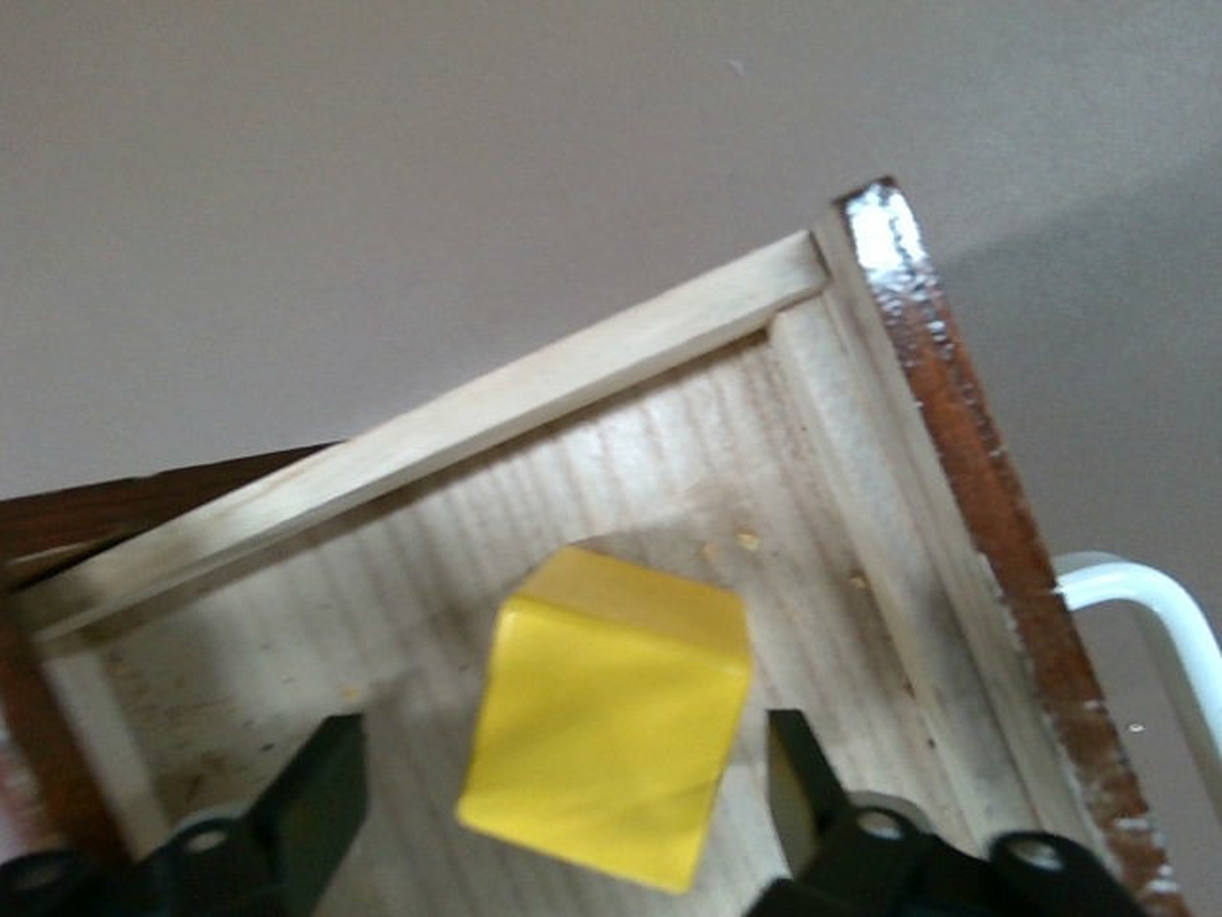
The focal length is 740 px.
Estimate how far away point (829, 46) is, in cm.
26.7
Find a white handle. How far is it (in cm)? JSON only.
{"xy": [1148, 595], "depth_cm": 14.1}
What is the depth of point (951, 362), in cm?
11.0
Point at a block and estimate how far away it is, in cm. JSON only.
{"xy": [610, 715], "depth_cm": 13.6}
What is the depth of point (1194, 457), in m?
0.260
